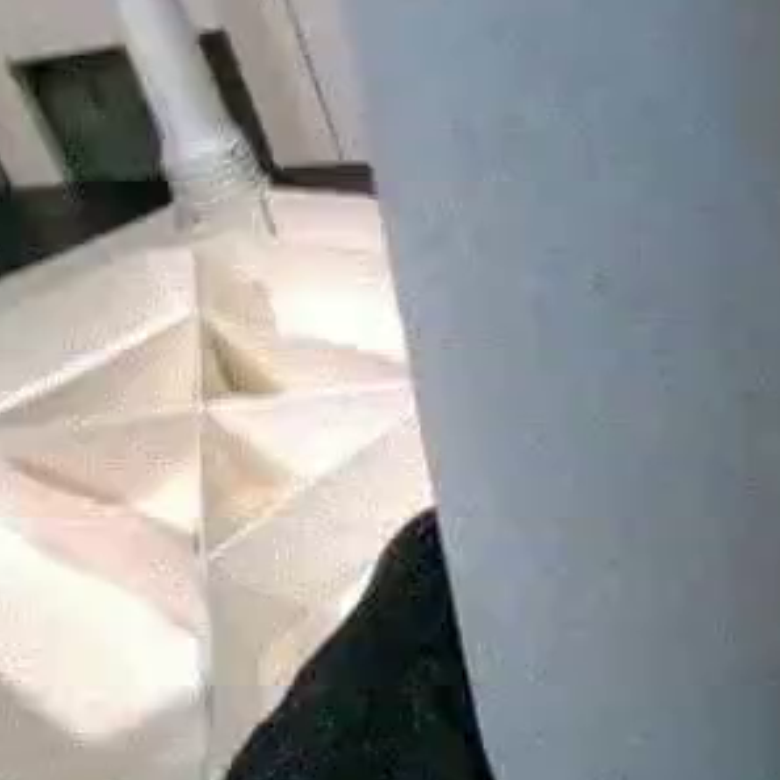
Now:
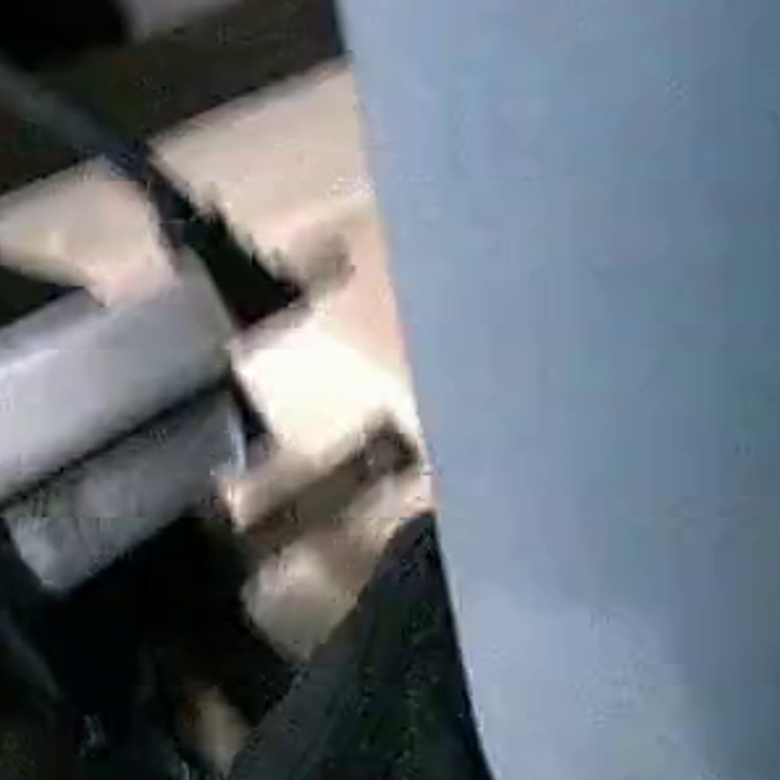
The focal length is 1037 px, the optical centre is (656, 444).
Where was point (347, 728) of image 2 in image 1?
on the gripper
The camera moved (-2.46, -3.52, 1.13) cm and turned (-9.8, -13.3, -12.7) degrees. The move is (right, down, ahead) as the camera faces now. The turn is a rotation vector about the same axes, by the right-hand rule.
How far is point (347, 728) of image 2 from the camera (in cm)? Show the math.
Match in image 1: it moves with the camera, so can't triangulate
Depth by eye ~ 7.5 cm
